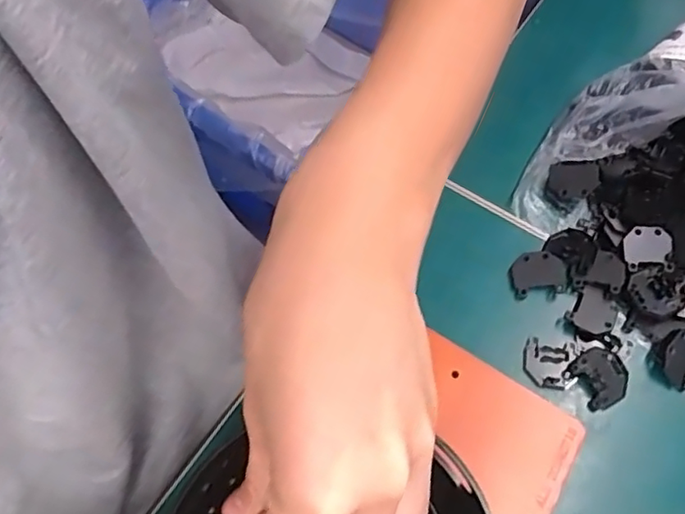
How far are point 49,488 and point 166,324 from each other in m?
0.101

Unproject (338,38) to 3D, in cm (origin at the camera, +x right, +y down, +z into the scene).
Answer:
(-0.5, -38.7, 98.5)

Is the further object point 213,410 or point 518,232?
point 213,410

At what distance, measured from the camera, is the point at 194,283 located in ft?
1.043

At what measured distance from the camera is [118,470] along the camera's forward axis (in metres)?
0.365

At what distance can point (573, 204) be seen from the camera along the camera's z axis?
393mm

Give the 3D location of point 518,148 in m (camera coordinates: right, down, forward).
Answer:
(0.143, -0.089, 0.450)

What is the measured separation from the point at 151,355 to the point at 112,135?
177mm

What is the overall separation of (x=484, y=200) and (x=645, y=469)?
0.194 meters

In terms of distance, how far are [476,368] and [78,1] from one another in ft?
0.910

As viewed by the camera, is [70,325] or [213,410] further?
[213,410]

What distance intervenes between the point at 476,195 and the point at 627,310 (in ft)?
0.417

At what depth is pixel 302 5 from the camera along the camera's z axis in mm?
251

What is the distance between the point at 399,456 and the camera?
7.67 inches

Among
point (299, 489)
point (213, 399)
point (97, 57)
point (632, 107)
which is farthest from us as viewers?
point (213, 399)

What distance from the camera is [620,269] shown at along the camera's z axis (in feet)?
1.203

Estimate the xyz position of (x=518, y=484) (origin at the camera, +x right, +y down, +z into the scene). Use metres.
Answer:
(0.098, 0.123, 0.325)

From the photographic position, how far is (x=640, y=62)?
39.4 centimetres

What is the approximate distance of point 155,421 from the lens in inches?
16.22

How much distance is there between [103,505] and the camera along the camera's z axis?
37.9 centimetres

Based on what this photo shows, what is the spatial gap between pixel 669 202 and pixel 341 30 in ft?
2.456

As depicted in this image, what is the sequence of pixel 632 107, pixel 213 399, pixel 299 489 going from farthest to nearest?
pixel 213 399 > pixel 632 107 > pixel 299 489

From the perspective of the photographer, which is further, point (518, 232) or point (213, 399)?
point (213, 399)
